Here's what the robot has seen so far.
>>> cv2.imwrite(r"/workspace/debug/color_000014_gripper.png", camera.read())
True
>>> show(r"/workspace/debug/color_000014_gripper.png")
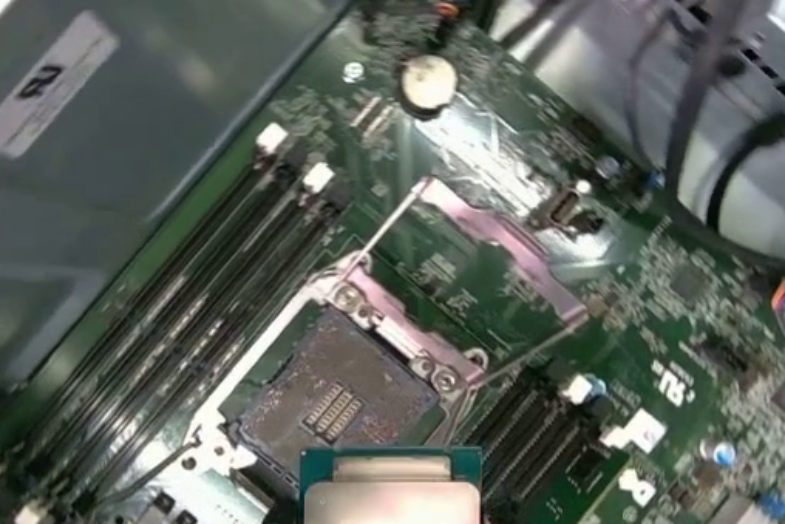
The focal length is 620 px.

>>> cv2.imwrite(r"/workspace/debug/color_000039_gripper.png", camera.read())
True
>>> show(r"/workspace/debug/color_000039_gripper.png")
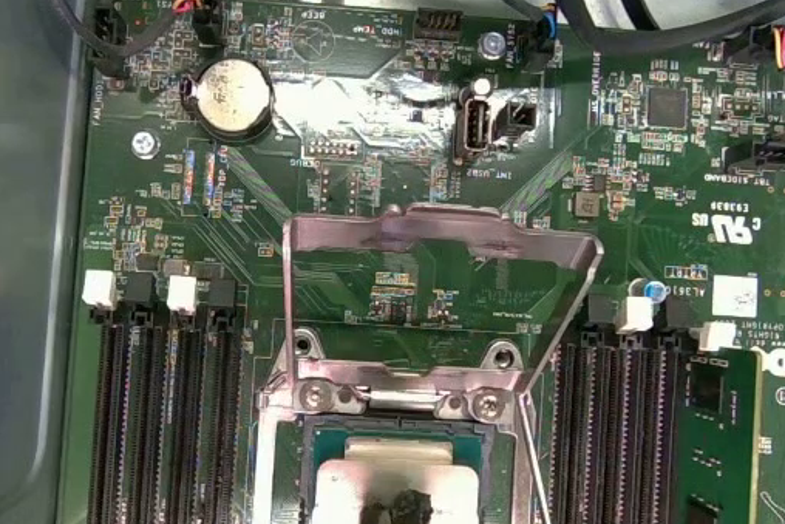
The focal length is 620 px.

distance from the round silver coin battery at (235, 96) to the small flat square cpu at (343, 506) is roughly 11.3 cm
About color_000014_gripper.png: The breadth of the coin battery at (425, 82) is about 2.1 cm.
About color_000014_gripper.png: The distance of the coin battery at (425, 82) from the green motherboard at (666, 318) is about 12.6 cm.
